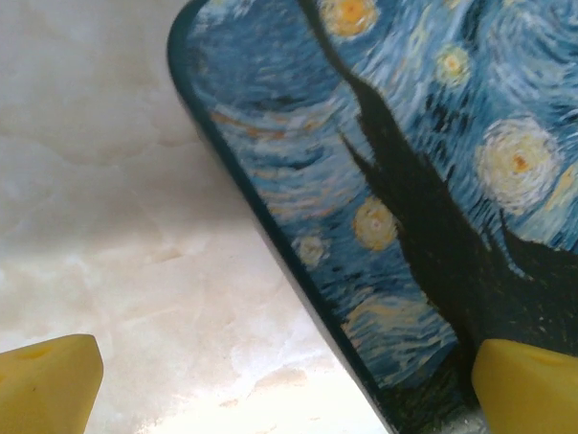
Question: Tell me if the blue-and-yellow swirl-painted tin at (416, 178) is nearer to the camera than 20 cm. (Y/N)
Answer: Y

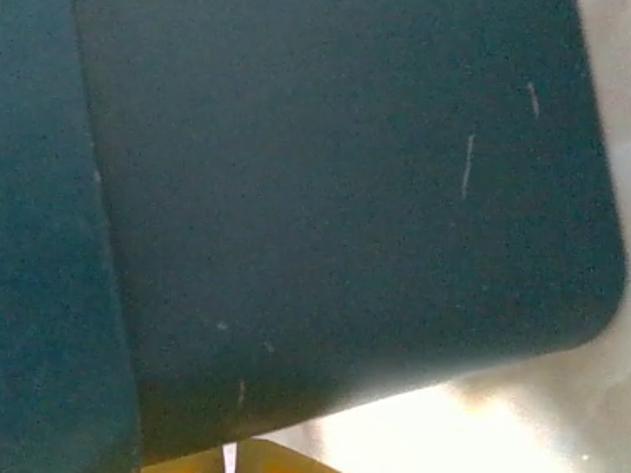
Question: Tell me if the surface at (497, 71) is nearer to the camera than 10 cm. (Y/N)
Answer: Y

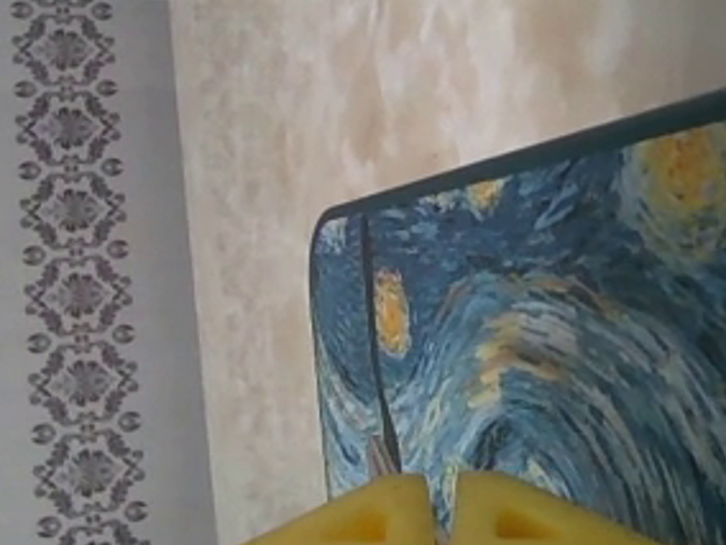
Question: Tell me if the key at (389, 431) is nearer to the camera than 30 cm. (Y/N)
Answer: Y

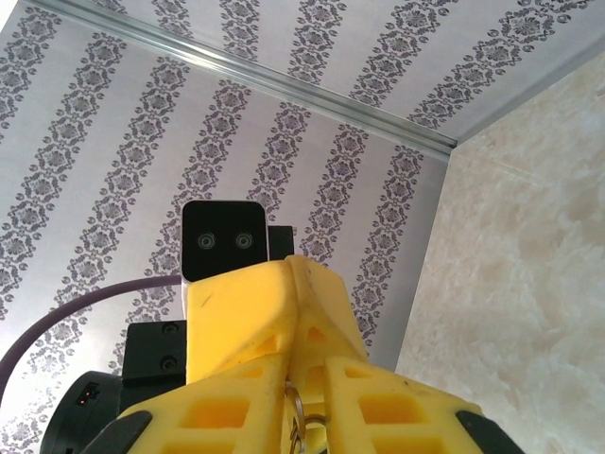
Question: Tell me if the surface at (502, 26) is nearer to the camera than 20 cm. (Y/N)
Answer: N

